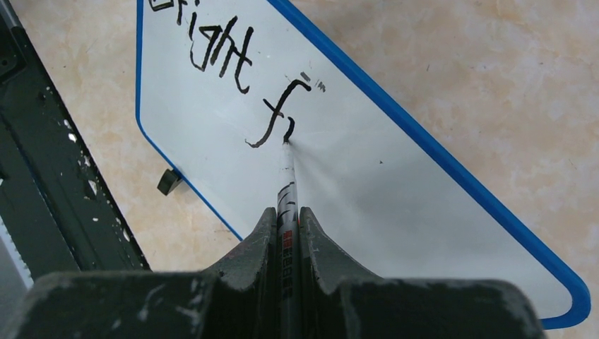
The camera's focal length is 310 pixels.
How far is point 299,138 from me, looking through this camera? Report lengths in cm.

In this image, the depth of point 299,138 is roughly 18.0 cm.

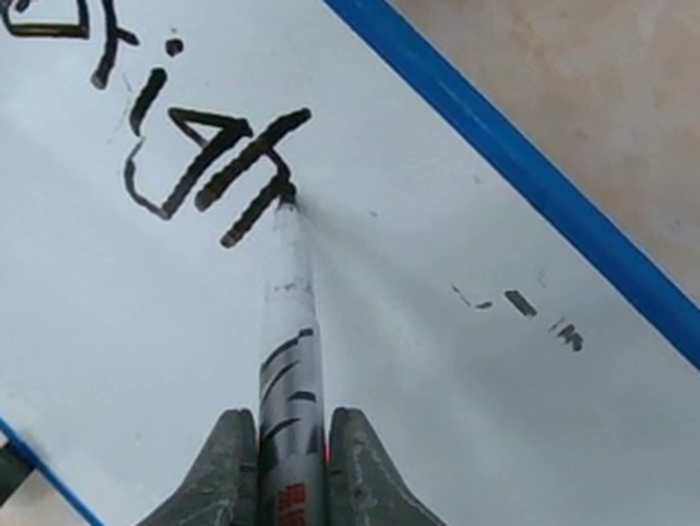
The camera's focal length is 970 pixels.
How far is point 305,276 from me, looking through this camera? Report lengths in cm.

In this image, the depth of point 305,276 is roughly 16.7 cm.

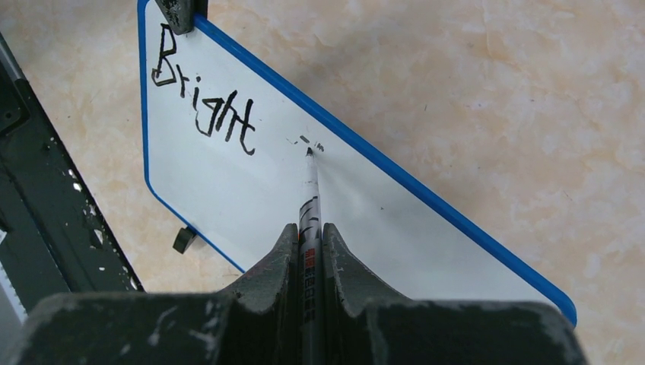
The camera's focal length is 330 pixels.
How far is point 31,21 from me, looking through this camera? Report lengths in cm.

In this image, the depth of point 31,21 is roughly 38.0 cm.

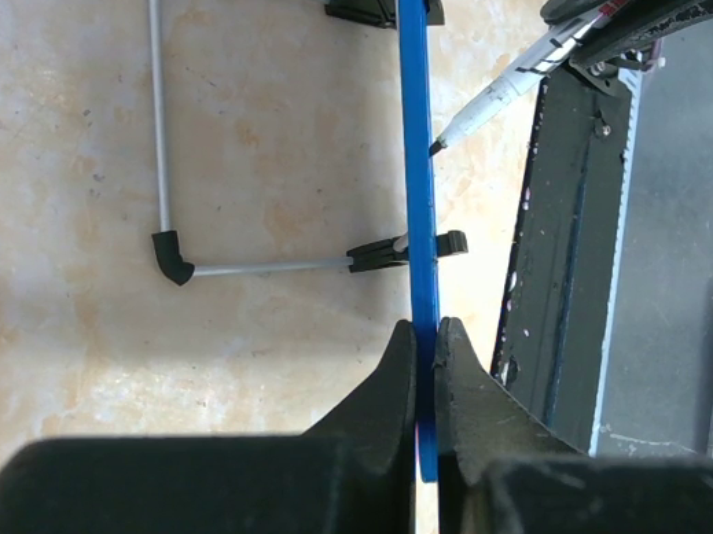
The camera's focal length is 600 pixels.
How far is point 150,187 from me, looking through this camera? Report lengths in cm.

In this image, the depth of point 150,187 is roughly 28.3 cm.

